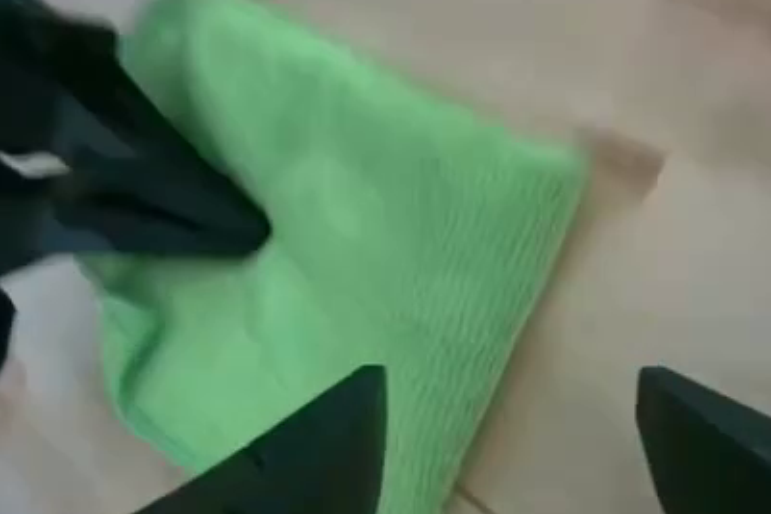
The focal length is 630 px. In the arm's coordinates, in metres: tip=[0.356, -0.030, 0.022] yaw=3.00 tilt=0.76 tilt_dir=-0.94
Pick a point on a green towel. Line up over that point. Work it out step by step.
Green towel: at (420, 203)
Where the gripper would land: (595, 395)
Offset right in the picture ~ -0.040 m
Offset up in the picture ~ 0.046 m
Picture right, in the arm's axes = (cos(yaw), sin(yaw)) = (cos(3.00), sin(3.00)) = (-0.990, 0.141)
Picture up, in the arm's axes = (-sin(yaw), cos(yaw)) = (-0.141, -0.990)
Move = offset right * picture right + offset up * picture up = -0.040 * (-0.990, 0.141) + 0.046 * (-0.141, -0.990) = (0.033, -0.051) m
New position = tip + move = (0.356, -0.030) + (0.033, -0.051) = (0.389, -0.081) m
Length of the move = sqrt(0.033**2 + (-0.051)**2) = 0.061 m
Already lined up (within 0.02 m)? 0.061 >= 0.02, so no
